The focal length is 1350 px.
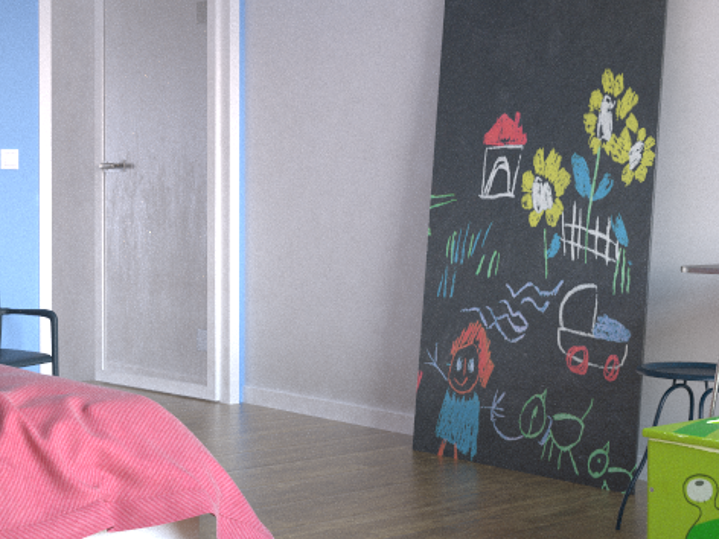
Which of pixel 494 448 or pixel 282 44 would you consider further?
pixel 282 44

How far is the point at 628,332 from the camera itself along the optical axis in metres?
4.42

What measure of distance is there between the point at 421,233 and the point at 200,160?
1.33m

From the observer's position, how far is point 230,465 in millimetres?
4692

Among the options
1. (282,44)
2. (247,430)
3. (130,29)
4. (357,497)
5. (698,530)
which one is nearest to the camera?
(698,530)

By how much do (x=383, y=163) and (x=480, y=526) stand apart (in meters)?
1.94

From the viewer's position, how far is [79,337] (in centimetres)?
719

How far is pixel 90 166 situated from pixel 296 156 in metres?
1.68

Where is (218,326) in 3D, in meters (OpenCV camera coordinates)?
(-0.64, 0.26, 6.11)

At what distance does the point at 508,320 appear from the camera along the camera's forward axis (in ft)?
15.7

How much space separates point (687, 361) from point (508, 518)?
886mm

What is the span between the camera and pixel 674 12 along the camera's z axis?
446 cm

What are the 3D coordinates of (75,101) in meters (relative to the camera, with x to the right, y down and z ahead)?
(-1.53, -0.91, 7.15)

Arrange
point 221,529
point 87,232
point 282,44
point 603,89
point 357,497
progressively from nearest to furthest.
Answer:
1. point 221,529
2. point 357,497
3. point 603,89
4. point 282,44
5. point 87,232

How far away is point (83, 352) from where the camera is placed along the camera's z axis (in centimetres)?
717

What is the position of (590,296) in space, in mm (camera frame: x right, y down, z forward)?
(745, 85, 4528)

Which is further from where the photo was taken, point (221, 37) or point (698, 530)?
point (221, 37)

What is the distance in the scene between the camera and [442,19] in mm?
5189

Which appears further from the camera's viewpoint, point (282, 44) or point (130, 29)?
point (130, 29)

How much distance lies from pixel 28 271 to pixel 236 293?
3.53 feet

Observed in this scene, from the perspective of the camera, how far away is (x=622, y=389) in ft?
14.5

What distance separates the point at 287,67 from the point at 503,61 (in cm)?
130

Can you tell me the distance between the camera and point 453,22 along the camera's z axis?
5051 mm
